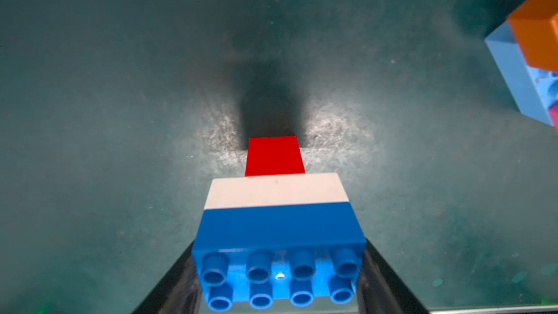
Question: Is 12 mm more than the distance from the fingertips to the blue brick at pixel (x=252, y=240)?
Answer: nope

